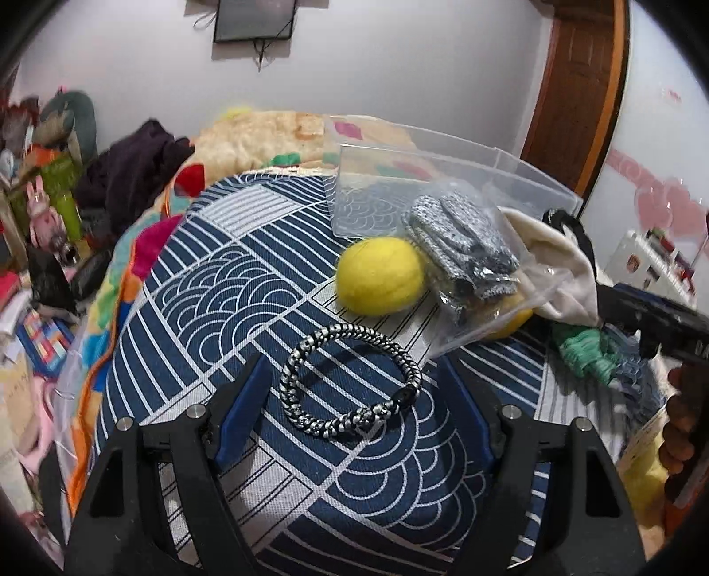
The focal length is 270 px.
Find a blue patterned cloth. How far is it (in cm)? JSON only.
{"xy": [213, 284], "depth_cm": 14.9}
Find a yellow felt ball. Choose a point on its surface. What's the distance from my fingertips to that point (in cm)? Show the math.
Where the fingertips would meet: pixel (354, 357), depth ≈ 13.1 cm
Yellow felt ball: pixel (379, 275), depth ≈ 12.7 cm
Ahead = object depth - fingertip depth = 12.7 - 13.1 = -0.4 cm
Right of the fingertips ≈ 1.2 cm
Down from the fingertips ≈ -4.0 cm
Straight-line distance = √(ahead² + right² + down²) = √((-0.4)² + 1.2² + (-4.0)²) = 4.2 cm
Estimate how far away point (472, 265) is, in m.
0.118
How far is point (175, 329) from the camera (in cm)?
12.2
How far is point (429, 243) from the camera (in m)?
0.134
